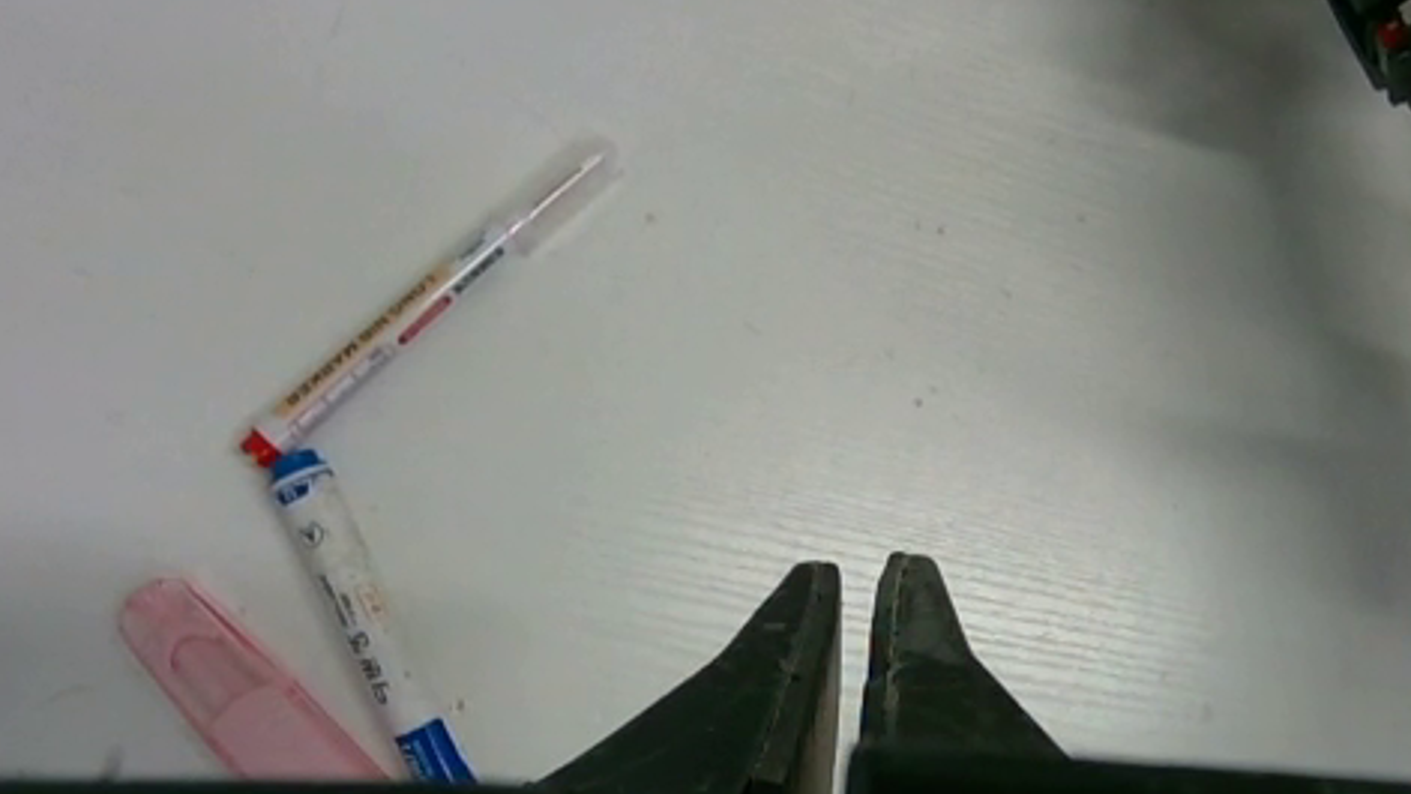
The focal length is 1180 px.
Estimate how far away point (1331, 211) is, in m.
0.434
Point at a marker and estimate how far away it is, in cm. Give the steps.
Location: (585, 172)
Edges: (255, 459), (612, 148)
Span in pixels = sqrt((612 - 255)^2 + (459 - 148)^2) = 473 px
True span: about 13.4 cm
Distance = focal length * true span / span in pixels = 1180 * 13.4 / 473 = 33.4 cm
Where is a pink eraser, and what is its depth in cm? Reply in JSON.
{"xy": [259, 720], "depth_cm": 29.7}
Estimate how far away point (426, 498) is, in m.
0.326
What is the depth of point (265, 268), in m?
0.321
